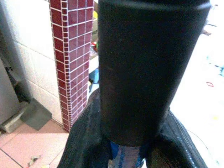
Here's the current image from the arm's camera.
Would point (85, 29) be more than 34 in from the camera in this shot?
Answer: nope
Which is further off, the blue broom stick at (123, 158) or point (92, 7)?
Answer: Of the blue broom stick at (123, 158) and point (92, 7), the camera is farther from point (92, 7).
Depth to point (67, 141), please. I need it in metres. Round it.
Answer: Point (67, 141) sits 0.06 m from the camera.
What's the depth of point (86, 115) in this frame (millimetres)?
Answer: The camera sees point (86, 115) at a depth of 65 mm.
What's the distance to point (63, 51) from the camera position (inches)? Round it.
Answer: From the viewpoint of this photo, point (63, 51) is 21 in away.
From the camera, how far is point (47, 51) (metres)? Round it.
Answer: The camera is separated from point (47, 51) by 0.60 m.
